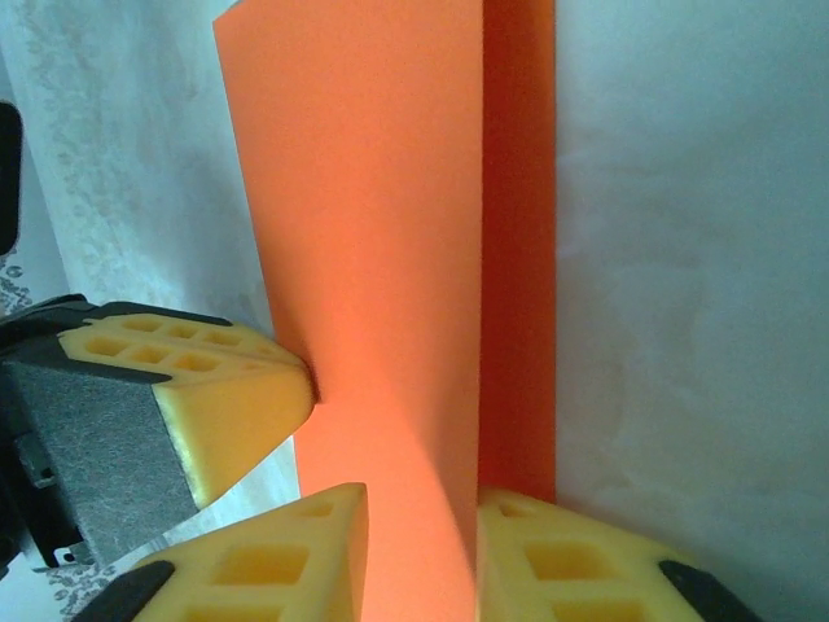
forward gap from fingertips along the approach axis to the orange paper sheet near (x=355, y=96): 0.034 m.
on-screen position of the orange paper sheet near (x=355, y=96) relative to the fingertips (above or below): Above.
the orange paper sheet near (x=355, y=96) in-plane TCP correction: Left by 0.012 m, then up by 0.068 m.
